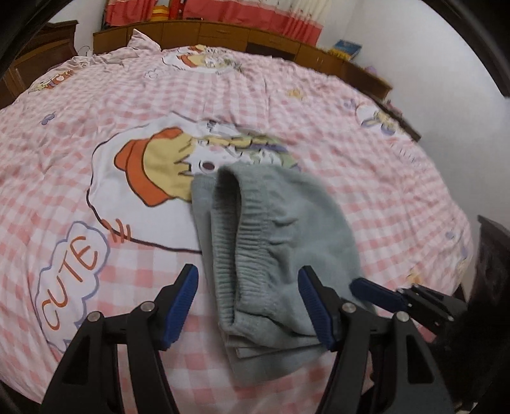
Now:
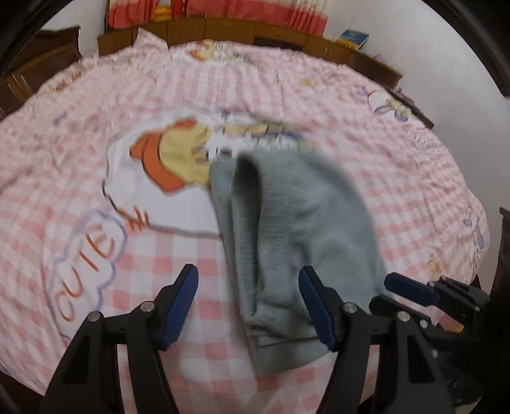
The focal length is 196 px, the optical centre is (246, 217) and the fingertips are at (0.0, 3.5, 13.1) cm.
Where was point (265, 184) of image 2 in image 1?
[244, 197]
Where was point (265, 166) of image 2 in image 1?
[246, 180]
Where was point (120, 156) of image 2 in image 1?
[105, 164]
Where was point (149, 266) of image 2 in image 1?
[130, 279]
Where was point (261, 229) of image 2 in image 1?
[239, 240]
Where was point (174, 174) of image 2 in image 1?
[157, 187]
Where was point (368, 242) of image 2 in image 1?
[347, 257]
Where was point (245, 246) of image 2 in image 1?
[224, 259]
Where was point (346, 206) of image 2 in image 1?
[327, 221]
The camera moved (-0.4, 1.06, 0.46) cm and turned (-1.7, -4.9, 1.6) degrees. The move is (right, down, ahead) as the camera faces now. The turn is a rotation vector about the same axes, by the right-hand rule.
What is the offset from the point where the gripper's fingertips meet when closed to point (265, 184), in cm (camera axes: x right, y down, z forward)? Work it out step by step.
Same point in image 1: (244, 197)
Lens distortion: small
Corrected for the turn = (244, 197) rotated by (1.7, 4.9, -1.6) degrees = (260, 191)
Disparity in y = 191 − 184 = 7 px, too small to triangulate
Estimated depth ≈ 13.0 cm
Right of the camera = (x − centre x) × depth / focal length = (265 − 246) × 13.0 / 196 = 1.3 cm
Down from the camera = (y − centre y) × depth / focal length = (184 − 217) × 13.0 / 196 = -2.2 cm
Offset = (right, down, depth) − fingertips = (1.3, -2.2, 13.0) − (0.0, 3.5, 13.1) = (1.3, -5.7, -0.1) cm
Would the fingertips close on that exact spot? no
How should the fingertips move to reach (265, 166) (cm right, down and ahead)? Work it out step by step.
Same point in image 1: (246, 180)
Lens distortion: too large to triangulate
Estimated depth ≈ 13.6 cm
Right of the camera ≈ 1.3 cm
Down from the camera ≈ -3.7 cm
Offset = (right, down, depth) − fingertips = (1.3, -3.7, 13.6) − (0.0, 3.5, 13.1) = (1.3, -7.2, 0.5) cm
Would the fingertips close on that exact spot? no
